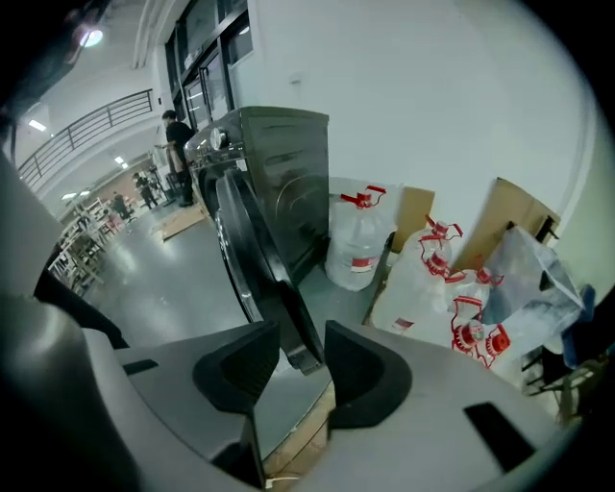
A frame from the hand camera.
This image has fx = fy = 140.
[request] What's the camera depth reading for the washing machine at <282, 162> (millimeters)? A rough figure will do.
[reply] 432 millimeters.
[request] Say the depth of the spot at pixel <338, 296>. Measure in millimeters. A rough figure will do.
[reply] 761 millimeters.
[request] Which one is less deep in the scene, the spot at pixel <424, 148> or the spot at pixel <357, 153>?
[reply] The spot at pixel <424, 148>.
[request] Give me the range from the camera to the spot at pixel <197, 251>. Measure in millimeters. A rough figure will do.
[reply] 1193 millimeters.
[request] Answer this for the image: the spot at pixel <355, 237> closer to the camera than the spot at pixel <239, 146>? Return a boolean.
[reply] False
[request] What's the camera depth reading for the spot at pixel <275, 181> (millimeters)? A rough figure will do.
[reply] 436 millimeters.
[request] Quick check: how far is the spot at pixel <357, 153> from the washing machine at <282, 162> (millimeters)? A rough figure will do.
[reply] 648 millimeters.
